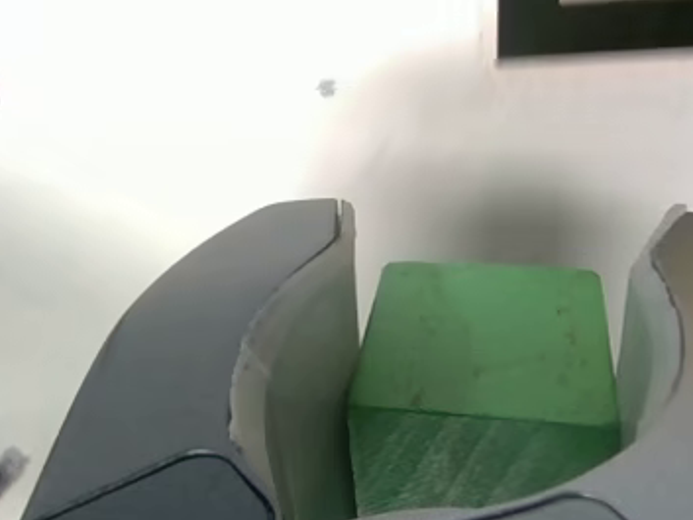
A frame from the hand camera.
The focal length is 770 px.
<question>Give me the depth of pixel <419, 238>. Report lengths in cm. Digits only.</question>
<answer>26.1</answer>
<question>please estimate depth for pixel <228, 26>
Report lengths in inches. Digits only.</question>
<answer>9.2</answer>
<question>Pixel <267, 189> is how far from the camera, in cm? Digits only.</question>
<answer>25.7</answer>
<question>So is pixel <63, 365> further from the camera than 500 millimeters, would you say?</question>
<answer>no</answer>
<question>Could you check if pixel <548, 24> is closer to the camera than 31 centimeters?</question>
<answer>yes</answer>
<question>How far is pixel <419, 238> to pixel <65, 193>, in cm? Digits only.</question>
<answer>12.2</answer>
